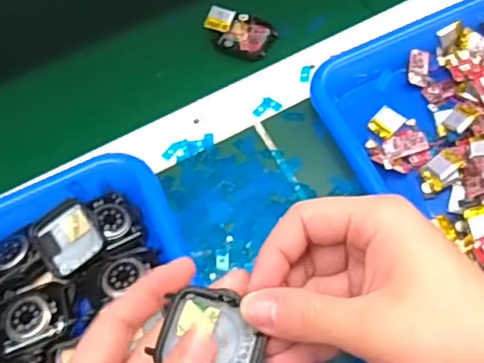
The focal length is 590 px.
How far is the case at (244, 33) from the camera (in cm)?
47.5
